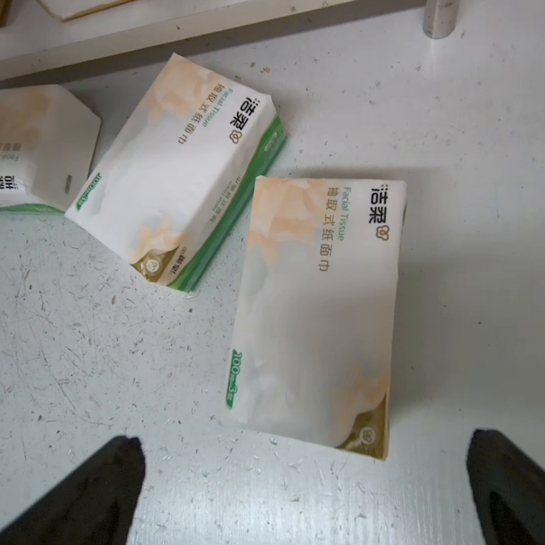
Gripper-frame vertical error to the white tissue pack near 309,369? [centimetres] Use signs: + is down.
4
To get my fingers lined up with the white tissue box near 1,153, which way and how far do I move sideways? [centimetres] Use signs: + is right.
-23
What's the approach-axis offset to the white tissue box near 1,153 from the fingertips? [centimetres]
21
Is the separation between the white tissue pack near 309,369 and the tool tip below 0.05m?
nope
